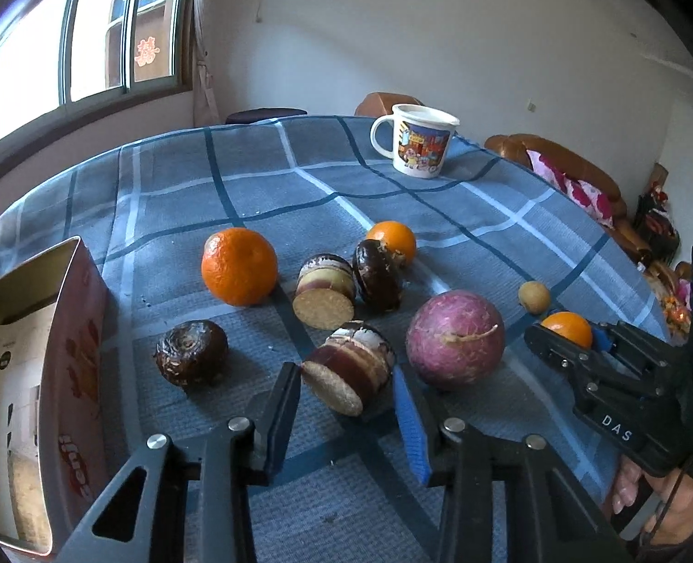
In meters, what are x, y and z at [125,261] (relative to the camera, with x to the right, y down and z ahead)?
(-0.183, -0.019, 0.182)

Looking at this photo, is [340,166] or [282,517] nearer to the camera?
[282,517]

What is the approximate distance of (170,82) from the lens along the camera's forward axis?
1.349m

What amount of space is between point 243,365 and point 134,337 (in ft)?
0.250

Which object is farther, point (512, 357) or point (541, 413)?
point (512, 357)

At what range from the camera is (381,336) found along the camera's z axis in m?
0.118

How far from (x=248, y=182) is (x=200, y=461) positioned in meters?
0.307

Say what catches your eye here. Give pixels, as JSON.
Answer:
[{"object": "open tin box", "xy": [72, 329]}]

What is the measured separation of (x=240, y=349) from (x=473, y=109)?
2.743 m

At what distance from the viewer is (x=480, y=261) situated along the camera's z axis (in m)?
0.234

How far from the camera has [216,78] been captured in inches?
71.58

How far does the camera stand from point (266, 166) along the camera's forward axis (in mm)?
336

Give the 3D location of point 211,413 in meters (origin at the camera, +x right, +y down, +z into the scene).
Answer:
(-0.064, 0.062, 0.112)

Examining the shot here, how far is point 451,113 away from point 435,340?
8.670 ft

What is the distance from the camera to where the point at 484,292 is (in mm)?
202

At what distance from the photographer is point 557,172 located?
168.7cm

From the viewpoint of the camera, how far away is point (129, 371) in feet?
0.384

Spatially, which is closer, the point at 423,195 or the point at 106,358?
the point at 106,358
